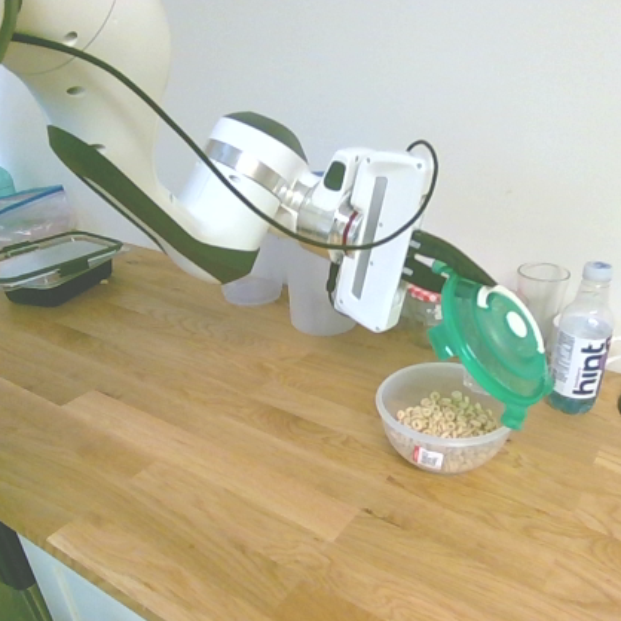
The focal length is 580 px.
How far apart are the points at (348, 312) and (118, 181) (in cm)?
30.5
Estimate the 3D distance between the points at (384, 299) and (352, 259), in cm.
5.8
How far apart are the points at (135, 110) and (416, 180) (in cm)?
27.3
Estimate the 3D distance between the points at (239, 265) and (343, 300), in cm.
13.8
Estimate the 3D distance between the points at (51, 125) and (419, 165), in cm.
32.4
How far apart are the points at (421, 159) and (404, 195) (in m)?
0.038
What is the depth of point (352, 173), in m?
0.611
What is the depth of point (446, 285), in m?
0.614
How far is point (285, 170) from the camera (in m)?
0.598
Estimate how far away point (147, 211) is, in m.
0.487
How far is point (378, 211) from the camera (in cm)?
61.8
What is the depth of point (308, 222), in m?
0.640
